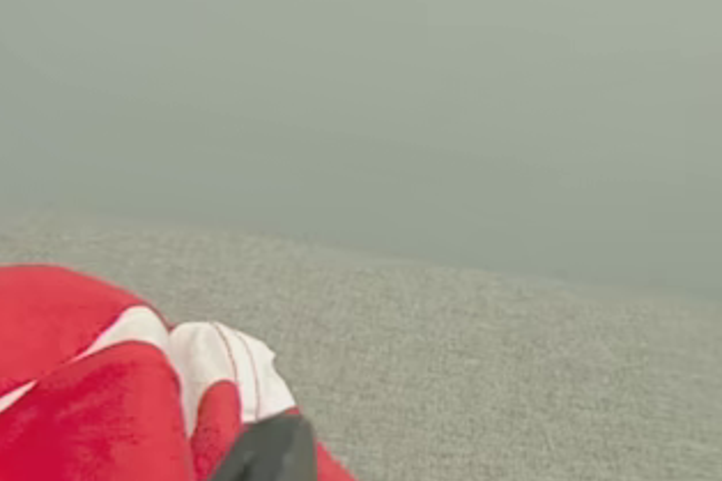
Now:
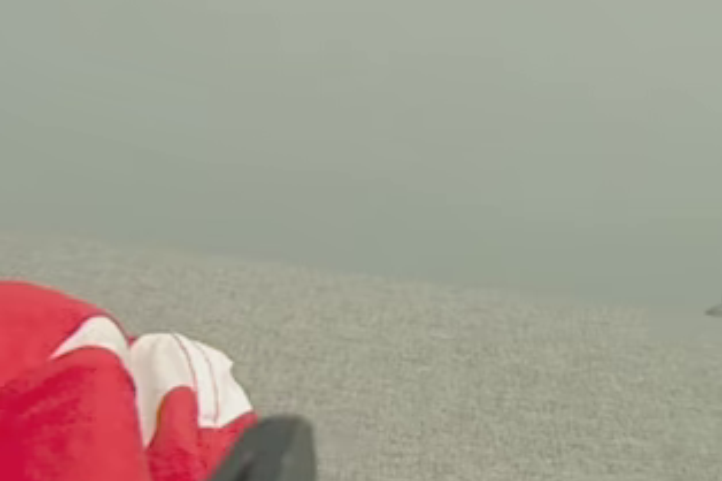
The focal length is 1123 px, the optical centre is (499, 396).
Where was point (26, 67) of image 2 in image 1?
[52, 37]
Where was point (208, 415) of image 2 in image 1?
[250, 411]
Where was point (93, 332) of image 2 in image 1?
[133, 323]
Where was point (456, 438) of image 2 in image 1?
[508, 438]
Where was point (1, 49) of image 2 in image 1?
[27, 17]
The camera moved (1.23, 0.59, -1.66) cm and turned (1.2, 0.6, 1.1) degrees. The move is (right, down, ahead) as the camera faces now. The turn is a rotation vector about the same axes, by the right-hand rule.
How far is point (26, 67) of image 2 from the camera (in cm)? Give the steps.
Same point in image 1: (52, 37)
Lens distortion: small
With the camera's turn undone = (52, 37) rotated by (-1.2, -0.6, -1.1) degrees = (35, 70)
Shift in x = 35 - 26 = 9 px, too small to triangulate
Depth by eye ≈ 68.5 cm
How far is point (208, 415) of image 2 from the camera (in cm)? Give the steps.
Same point in image 1: (250, 411)
Lens distortion: small
With the camera's turn undone = (250, 411) rotated by (-1.2, -0.6, -1.1) degrees = (238, 440)
Shift in x = 238 - 208 = 30 px
Pixels from centre = 238 - 499 = -261 px
Depth = (focal length × move right - pixels from centre × move ahead) / shift = (1123 × 1.23 - (-261) × (-1.66)) / 30 = (1381.29 - 433.26) / 30 = 948.03 / 30 = 31.6 cm
